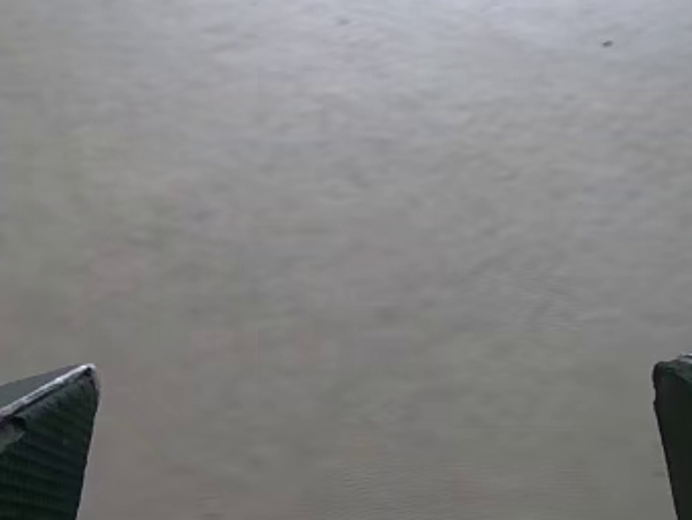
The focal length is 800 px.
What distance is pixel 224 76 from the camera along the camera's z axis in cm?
19.2

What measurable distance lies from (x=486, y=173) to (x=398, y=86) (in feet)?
0.115

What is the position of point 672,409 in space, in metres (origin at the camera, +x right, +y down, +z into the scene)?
(0.038, 0.017, 0.094)

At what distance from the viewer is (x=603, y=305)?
146 millimetres

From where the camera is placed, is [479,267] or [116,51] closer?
[479,267]

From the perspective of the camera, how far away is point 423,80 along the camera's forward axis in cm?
19.3

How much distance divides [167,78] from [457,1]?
0.264 feet

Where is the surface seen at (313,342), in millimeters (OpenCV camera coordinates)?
(-6, 14, 139)

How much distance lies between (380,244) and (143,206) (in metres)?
0.048

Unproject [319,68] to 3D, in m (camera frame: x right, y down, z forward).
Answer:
(-0.007, -0.046, 0.196)

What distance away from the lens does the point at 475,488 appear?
121 mm

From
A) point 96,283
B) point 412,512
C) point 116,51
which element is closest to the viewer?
point 412,512

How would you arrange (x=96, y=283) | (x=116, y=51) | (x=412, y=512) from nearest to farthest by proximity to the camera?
(x=412, y=512) < (x=96, y=283) < (x=116, y=51)

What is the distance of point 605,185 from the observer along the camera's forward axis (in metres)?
0.168

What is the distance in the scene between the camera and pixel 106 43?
0.202 m

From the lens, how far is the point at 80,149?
0.569ft

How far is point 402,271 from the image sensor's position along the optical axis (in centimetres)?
15.1

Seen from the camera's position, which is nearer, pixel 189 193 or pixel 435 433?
pixel 435 433

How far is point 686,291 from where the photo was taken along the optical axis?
5.84 inches

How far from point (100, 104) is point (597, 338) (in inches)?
4.70

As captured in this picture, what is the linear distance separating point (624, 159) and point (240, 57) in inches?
3.64

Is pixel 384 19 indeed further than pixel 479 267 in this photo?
Yes

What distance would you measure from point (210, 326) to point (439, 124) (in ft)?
0.240
